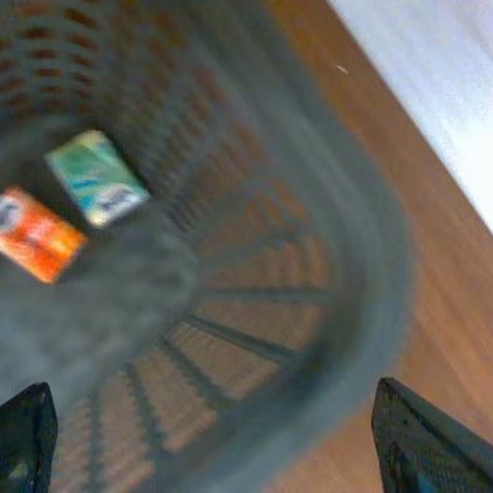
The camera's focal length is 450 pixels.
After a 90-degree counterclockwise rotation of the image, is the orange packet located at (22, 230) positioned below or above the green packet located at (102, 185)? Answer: below
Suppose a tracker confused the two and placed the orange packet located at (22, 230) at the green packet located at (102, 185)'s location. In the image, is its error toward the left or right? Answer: right
